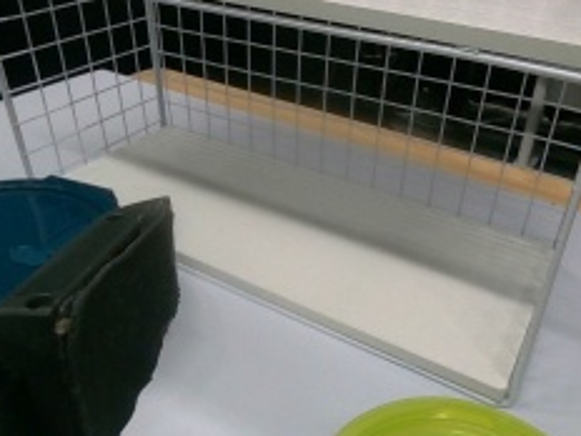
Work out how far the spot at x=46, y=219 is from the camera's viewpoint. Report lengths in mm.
333 mm
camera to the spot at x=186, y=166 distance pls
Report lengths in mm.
499 mm
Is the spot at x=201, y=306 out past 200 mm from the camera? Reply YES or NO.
YES
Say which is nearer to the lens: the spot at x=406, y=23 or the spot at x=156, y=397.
the spot at x=406, y=23
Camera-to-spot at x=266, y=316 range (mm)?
358 mm
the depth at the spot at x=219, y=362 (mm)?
327 mm
